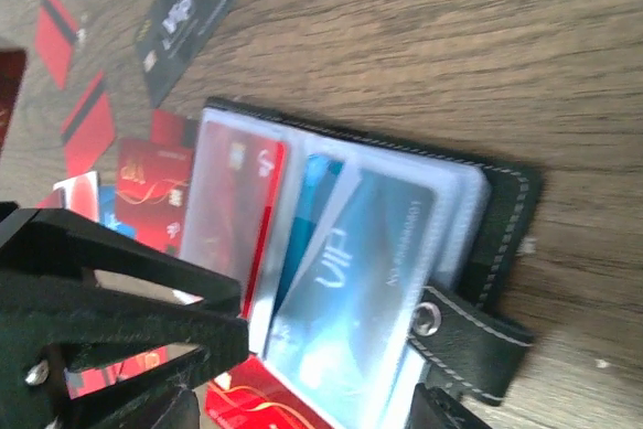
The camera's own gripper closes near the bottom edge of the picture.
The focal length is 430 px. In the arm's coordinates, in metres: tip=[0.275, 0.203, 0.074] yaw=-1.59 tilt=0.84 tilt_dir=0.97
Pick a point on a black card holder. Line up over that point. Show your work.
Black card holder: at (474, 347)
Where the gripper would land: (409, 370)
Offset right in the picture ≈ 0.021 m
Offset up in the picture ≈ 0.011 m
Picture right, in the arm's axes = (cos(yaw), sin(yaw)) = (cos(-1.59), sin(-1.59)) = (-0.019, -1.000)
Picture up, in the arm's axes = (-sin(yaw), cos(yaw)) = (1.000, -0.019)
Move = offset right × picture right + offset up × picture up = 0.021 × (-0.019, -1.000) + 0.011 × (1.000, -0.019) = (0.011, -0.021) m
Goal = tip + move = (0.275, 0.203) + (0.011, -0.021) = (0.286, 0.182) m
Length of the move = √(0.011² + (-0.021)²) = 0.024 m
Lined up before the move (within 0.02 m)? 0.024 ≥ 0.02, so no
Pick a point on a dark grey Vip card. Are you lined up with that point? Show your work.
Dark grey Vip card: at (181, 22)
Where the gripper would land: (409, 370)
Offset right in the picture ≈ -0.138 m
Offset up in the picture ≈ 0.157 m
Picture right, in the arm's axes = (cos(yaw), sin(yaw)) = (cos(-1.59), sin(-1.59)) = (-0.019, -1.000)
Picture up, in the arm's axes = (-sin(yaw), cos(yaw)) = (1.000, -0.019)
Move = offset right × picture right + offset up × picture up = -0.138 × (-0.019, -1.000) + 0.157 × (1.000, -0.019) = (0.160, 0.135) m
Goal = tip + move = (0.275, 0.203) + (0.160, 0.135) = (0.435, 0.338) m
Length of the move = √(0.160² + 0.135²) = 0.209 m
Lined up (within 0.02 m)? 0.209 ≥ 0.02, so no
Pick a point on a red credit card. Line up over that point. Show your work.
Red credit card: at (153, 171)
Where the gripper would land: (409, 370)
Offset right in the picture ≈ -0.171 m
Offset up in the picture ≈ 0.083 m
Picture right, in the arm's axes = (cos(yaw), sin(yaw)) = (cos(-1.59), sin(-1.59)) = (-0.019, -1.000)
Picture up, in the arm's axes = (-sin(yaw), cos(yaw)) = (1.000, -0.019)
Move = offset right × picture right + offset up × picture up = -0.171 × (-0.019, -1.000) + 0.083 × (1.000, -0.019) = (0.086, 0.169) m
Goal = tip + move = (0.275, 0.203) + (0.086, 0.169) = (0.361, 0.372) m
Length of the move = √(0.086² + 0.169²) = 0.190 m
Lined up before the move (within 0.02 m)? 0.190 ≥ 0.02, so no
